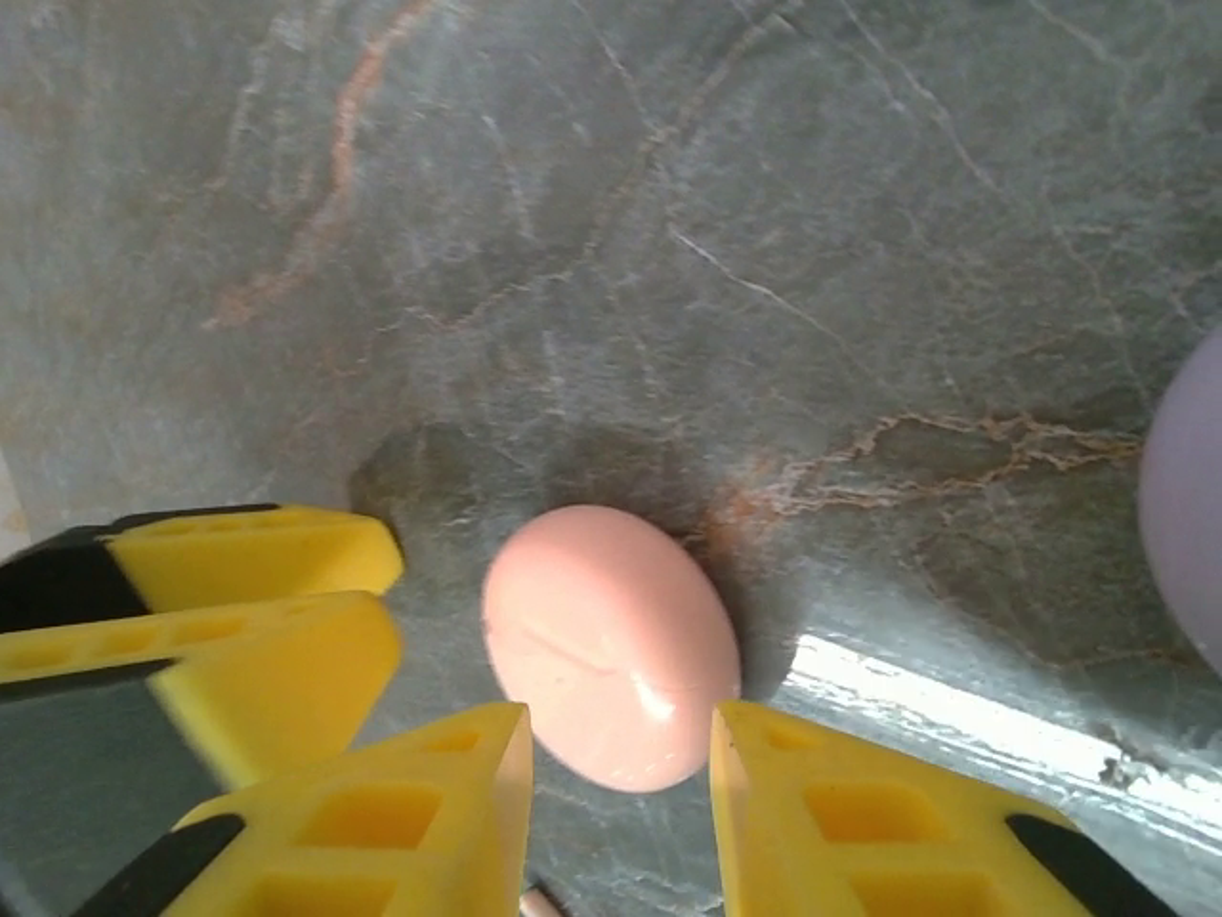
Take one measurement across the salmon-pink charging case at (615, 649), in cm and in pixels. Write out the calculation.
Real span ≈ 4.7 cm
Opposite edges: (527, 524), (698, 766)
Apparent span = √((698 − 527)² + (766 − 524)²) = 296 px
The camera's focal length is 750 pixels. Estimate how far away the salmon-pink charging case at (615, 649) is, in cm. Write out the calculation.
Depth = focal length × real span / apparent span = 750 × 4.7 / 296 = 11.9 cm
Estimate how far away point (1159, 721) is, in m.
0.086
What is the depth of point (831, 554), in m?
0.108
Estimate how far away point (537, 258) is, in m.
0.129
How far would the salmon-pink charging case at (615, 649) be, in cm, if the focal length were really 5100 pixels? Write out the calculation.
Depth = focal length × real span / apparent span = 5100 × 4.7 / 296 = 81.0 cm
